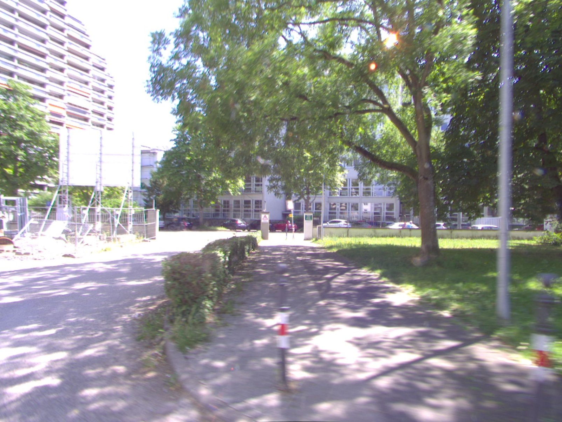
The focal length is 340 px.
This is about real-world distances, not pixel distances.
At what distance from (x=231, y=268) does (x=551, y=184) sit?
11.1m

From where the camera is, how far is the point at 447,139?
16.6 m

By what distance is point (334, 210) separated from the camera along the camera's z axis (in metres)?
58.4

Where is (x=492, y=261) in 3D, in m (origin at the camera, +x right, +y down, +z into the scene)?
(6.53, 1.49, 10.31)

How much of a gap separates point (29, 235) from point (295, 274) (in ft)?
60.1

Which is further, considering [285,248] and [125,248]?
[125,248]

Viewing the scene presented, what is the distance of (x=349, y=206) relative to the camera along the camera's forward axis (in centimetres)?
5468

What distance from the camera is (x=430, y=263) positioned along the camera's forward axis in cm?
972

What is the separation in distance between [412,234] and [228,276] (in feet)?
65.3

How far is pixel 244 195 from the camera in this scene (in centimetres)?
5251

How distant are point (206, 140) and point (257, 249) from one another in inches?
229

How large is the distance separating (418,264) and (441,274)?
1.61m

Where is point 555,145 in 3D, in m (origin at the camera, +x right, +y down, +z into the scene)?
(13.88, -3.17, 16.87)

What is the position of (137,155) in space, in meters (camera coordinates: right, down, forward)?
(-9.45, -3.53, 23.33)

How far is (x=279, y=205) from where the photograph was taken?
55.8m

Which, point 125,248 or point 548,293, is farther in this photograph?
point 125,248

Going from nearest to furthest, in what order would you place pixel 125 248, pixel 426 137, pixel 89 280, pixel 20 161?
pixel 89 280 < pixel 426 137 < pixel 125 248 < pixel 20 161

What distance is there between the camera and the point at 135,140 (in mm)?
23293

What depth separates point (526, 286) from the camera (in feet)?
21.5

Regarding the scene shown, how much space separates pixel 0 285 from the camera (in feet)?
27.0

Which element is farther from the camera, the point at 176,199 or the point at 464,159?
the point at 176,199

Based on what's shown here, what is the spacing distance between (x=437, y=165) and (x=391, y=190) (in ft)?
115

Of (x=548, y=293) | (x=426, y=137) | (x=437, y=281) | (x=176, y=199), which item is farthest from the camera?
(x=176, y=199)
